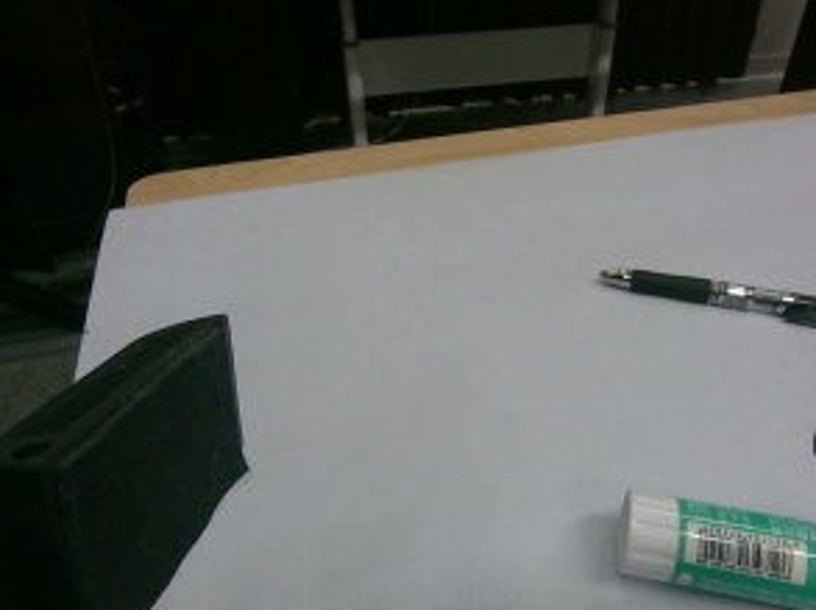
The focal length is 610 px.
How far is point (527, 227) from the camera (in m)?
0.362
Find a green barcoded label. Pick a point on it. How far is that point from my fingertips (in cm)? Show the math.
Where the fingertips would meet: pixel (522, 358), depth ≈ 11.4 cm
Green barcoded label: pixel (775, 561), depth ≈ 16.9 cm
Ahead = object depth − fingertip depth = 16.9 − 11.4 = 5.5 cm
Right of the fingertips ≈ 7.6 cm
Down from the fingertips ≈ 6.1 cm
Total distance = √(ahead² + right² + down²) = √(5.5² + 7.6² + 6.1²) = 11.2 cm
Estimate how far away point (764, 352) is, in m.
0.273
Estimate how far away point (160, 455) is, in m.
0.070
